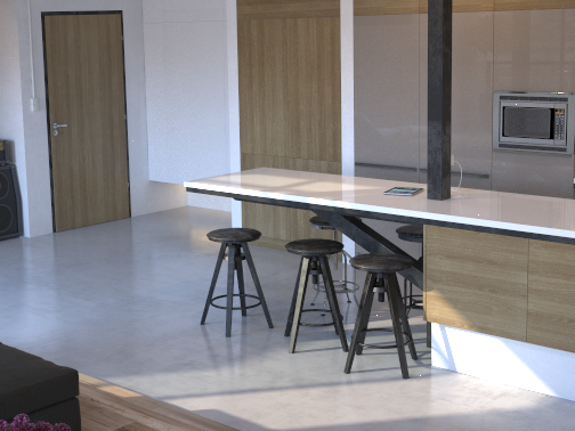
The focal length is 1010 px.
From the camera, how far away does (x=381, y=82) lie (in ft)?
25.7

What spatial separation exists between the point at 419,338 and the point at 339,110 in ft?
7.85

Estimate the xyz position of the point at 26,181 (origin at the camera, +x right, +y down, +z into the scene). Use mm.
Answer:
(-2464, -317, 9388)

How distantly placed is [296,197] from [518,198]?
1300 millimetres

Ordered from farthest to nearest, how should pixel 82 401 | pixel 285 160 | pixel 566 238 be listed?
pixel 285 160 → pixel 566 238 → pixel 82 401

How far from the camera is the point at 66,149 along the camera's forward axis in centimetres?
970

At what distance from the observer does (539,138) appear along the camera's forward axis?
7.08 meters

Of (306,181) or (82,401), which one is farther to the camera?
(306,181)

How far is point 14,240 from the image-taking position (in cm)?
940

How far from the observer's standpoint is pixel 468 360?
5735 millimetres

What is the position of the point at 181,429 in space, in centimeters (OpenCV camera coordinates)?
(-47, 94, 448)

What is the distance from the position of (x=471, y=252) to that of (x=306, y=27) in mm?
3309

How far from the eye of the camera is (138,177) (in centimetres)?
1046

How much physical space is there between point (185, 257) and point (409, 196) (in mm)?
2989

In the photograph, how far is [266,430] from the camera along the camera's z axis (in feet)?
16.3

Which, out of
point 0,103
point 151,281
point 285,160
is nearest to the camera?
point 151,281

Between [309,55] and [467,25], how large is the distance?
1.45 m

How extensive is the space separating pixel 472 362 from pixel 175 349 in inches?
69.7

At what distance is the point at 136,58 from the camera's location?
10.3 m

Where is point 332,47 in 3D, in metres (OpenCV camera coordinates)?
(0.35, -1.34, 8.08)

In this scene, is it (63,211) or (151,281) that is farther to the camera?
(63,211)

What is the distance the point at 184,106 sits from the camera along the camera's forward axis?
33.0ft

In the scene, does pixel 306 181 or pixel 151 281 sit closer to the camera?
pixel 306 181
